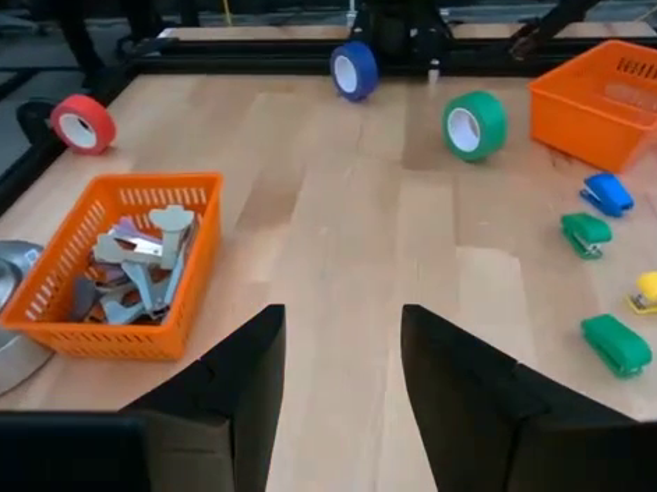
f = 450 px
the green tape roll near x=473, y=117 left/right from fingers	right: 14.8 centimetres
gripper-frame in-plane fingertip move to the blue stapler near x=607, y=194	right: 24.2 centimetres, down: 3.1 centimetres
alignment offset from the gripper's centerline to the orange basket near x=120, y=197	left: 16.3 centimetres, down: 3.6 centimetres
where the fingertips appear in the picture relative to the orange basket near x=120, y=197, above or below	below
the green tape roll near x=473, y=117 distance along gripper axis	33.2 centimetres
